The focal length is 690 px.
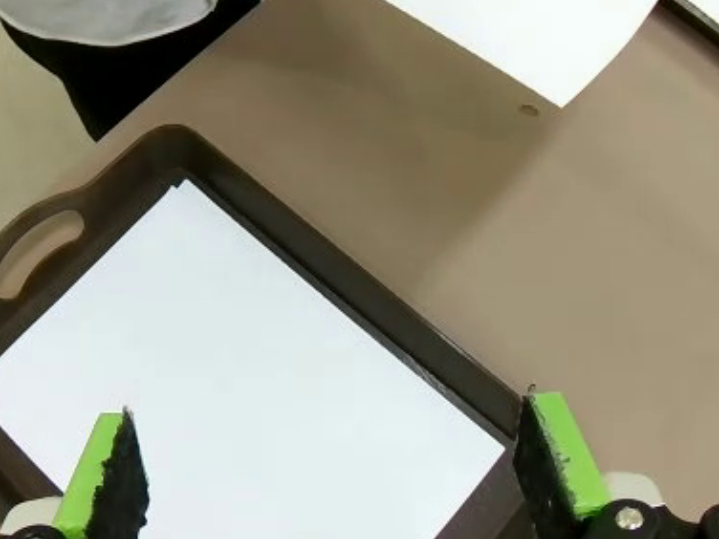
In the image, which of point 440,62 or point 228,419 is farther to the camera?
point 440,62

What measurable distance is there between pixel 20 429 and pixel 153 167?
0.211 m

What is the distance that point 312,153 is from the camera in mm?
519

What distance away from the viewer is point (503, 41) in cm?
34.0

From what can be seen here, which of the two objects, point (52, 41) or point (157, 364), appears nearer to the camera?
point (157, 364)

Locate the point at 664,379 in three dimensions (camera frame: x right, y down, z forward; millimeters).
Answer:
(233, 87, 491)

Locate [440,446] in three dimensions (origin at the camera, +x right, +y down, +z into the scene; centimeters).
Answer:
(5.5, 11.8, 45.2)

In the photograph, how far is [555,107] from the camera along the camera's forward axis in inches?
22.04

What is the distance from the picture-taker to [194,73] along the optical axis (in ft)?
1.747

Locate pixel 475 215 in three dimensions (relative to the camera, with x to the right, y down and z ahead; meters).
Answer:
(0.088, -0.040, 0.517)

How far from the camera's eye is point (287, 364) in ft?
1.506

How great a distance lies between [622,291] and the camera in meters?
0.511

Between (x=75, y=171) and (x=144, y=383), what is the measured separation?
0.170 m

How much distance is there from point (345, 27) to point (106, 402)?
35.9 centimetres

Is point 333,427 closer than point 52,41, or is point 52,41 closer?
point 333,427

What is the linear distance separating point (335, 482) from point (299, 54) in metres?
0.337

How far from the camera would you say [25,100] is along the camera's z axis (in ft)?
4.710

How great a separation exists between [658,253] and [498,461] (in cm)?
21.6

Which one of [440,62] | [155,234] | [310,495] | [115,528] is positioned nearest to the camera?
[115,528]

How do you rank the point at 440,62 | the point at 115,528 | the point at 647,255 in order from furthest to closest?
the point at 440,62, the point at 647,255, the point at 115,528

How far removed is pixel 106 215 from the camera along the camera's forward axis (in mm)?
475

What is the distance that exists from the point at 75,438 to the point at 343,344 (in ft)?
0.628

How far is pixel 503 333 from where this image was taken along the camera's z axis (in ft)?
1.604
